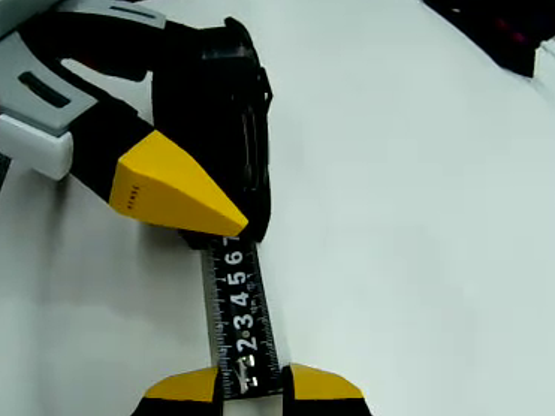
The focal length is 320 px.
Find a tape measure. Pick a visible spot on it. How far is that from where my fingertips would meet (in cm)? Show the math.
Where the fingertips would meet: at (262, 354), depth ≈ 12.5 cm
Tape measure: at (241, 331), depth ≈ 12.9 cm
Forward = object depth − fingertip depth = 12.9 − 12.5 = 0.4 cm
Right of the fingertips ≈ -0.9 cm
Down from the fingertips ≈ -1.0 cm
Total distance = √(forward² + right² + down²) = √(0.4² + (-0.9)² + (-1.0)²) = 1.4 cm
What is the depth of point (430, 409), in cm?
11.0
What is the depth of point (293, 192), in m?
0.180
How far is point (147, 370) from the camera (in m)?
0.128
